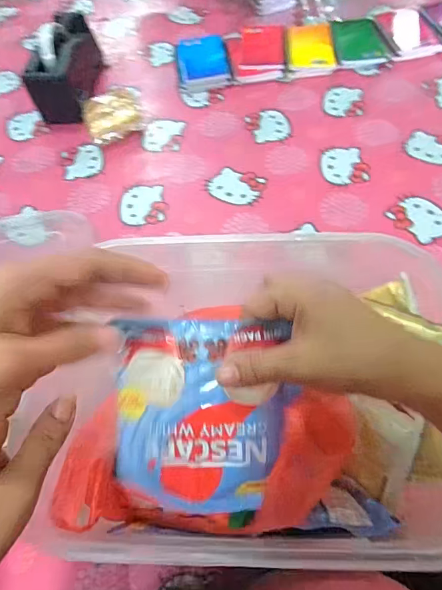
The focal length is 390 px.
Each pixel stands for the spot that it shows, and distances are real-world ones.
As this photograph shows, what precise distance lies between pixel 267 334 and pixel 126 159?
507mm

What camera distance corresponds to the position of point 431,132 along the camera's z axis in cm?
65.3

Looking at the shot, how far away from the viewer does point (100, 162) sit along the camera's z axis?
0.660 metres

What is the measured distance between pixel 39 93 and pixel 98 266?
1.966ft

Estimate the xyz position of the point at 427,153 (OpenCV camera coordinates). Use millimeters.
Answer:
(324, -223, 619)

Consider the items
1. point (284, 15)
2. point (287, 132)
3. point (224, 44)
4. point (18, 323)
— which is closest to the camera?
point (18, 323)

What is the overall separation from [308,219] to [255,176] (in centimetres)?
11.7

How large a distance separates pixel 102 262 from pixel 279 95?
0.617 m

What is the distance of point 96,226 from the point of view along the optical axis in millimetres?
589

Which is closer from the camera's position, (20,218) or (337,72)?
(20,218)

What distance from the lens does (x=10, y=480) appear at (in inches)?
8.43

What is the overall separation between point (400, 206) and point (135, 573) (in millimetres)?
560

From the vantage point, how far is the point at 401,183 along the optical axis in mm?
595

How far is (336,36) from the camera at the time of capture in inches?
29.34

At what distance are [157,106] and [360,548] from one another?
712mm

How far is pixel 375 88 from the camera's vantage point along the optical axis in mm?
699

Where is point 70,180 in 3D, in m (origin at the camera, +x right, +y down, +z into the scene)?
(-0.246, -0.187, 0.644)

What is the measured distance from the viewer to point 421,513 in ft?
1.090

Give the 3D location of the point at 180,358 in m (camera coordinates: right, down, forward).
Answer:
(-0.025, 0.040, 0.248)

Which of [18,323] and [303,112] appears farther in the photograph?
[303,112]

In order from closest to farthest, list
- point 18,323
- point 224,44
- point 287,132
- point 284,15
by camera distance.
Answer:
1. point 18,323
2. point 287,132
3. point 224,44
4. point 284,15

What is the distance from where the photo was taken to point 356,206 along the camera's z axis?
0.578 meters
